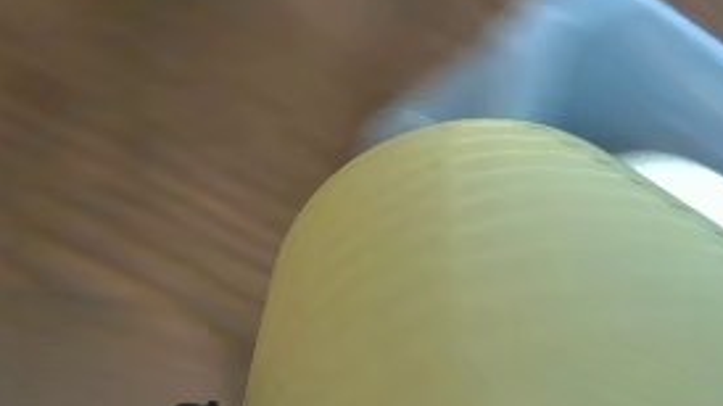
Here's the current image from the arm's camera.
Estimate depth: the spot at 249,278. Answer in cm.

37.6

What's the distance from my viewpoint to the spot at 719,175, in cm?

39.3

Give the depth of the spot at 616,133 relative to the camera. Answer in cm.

40.1

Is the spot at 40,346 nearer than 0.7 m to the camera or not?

Yes.

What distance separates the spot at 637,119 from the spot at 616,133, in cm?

1.2

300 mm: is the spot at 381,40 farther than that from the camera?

Yes.

